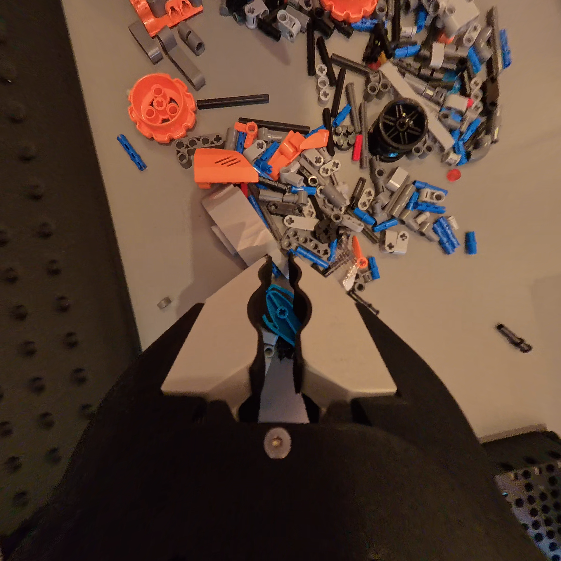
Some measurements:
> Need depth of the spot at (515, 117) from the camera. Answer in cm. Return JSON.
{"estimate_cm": 16.6}
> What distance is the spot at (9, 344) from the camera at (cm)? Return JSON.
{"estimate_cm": 13.5}
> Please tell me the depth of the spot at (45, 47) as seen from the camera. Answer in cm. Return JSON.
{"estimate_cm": 13.8}
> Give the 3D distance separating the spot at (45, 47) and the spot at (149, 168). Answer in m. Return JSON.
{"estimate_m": 0.082}
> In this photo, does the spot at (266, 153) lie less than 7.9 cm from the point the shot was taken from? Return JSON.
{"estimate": false}
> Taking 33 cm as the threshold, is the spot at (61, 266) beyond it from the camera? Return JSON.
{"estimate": false}
